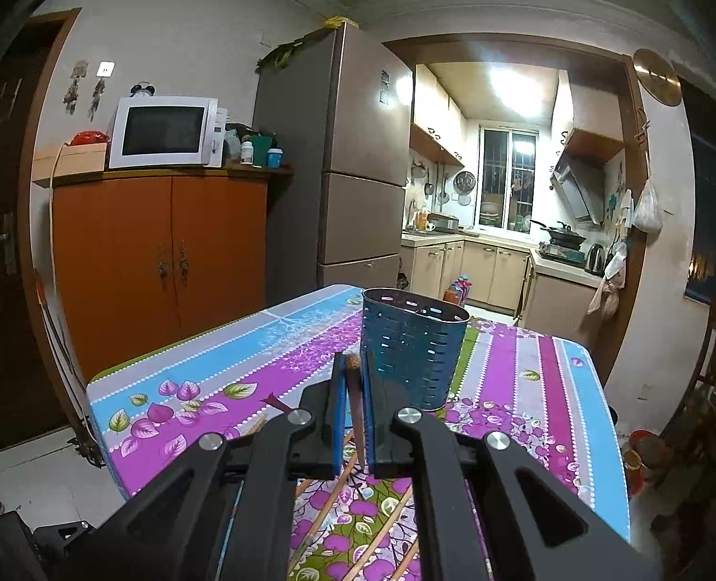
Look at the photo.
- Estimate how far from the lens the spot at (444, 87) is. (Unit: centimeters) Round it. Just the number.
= 221
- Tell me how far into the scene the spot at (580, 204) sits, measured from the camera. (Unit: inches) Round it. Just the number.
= 71
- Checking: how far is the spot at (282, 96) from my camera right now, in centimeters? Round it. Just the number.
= 106
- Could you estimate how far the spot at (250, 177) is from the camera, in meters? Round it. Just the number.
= 0.97
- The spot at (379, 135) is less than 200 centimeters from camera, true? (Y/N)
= Y
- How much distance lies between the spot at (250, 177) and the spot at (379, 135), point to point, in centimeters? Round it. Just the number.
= 57
